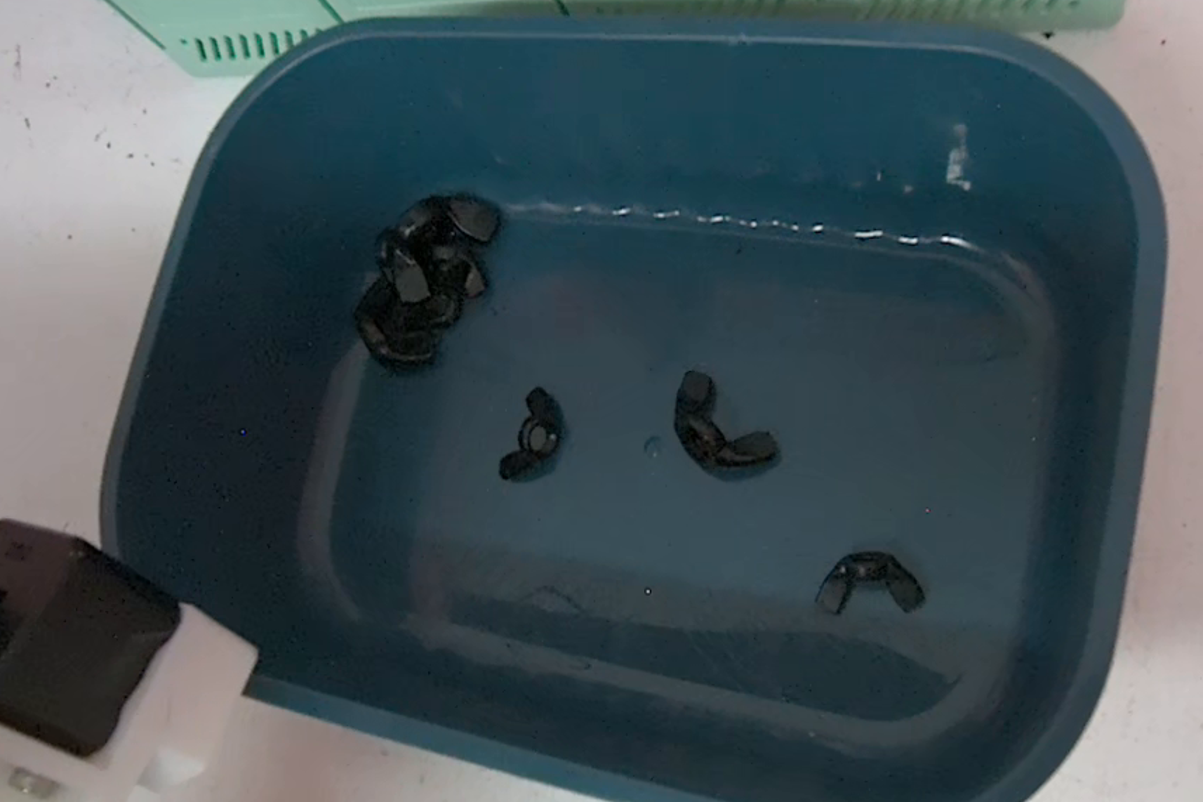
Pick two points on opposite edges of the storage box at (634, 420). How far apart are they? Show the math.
Physical span ≈ 16.7 cm
Edges: (566, 787), (709, 23)
Span in pixels = √((709 − 566)² + (787 − 23)²) = 777 px
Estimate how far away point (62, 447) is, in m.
0.336
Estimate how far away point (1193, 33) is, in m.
0.263
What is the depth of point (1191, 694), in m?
0.229
